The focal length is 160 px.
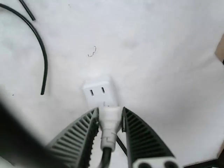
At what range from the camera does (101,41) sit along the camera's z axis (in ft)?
0.512

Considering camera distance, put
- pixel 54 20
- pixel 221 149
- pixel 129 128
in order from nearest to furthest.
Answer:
pixel 129 128 < pixel 54 20 < pixel 221 149

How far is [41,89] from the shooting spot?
17.4 centimetres

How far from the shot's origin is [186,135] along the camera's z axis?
207 mm

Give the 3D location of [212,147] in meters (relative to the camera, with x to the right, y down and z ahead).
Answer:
(0.141, 0.088, 0.215)

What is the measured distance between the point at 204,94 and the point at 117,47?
4.44 inches

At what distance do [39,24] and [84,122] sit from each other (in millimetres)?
101

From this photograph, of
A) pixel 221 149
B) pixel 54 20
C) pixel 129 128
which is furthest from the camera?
pixel 221 149

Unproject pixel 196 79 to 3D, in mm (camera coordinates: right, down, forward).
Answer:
(96, -3, 173)

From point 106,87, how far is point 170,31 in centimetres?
8.2

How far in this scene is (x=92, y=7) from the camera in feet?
0.468

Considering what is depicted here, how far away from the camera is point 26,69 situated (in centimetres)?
16.8

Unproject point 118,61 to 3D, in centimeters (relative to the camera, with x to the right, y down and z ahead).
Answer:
(1.1, -2.1, 16.5)

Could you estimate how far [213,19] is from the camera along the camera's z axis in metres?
0.146

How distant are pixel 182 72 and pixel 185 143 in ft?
0.343

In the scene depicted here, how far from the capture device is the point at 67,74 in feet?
0.561

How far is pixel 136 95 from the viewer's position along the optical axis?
0.599 ft

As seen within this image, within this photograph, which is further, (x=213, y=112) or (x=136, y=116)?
(x=213, y=112)

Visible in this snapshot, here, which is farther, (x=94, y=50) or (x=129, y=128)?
(x=94, y=50)

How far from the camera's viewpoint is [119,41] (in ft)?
0.511

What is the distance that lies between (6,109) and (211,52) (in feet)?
0.774

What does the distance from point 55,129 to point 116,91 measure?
0.097 metres

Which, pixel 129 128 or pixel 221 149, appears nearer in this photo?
pixel 129 128
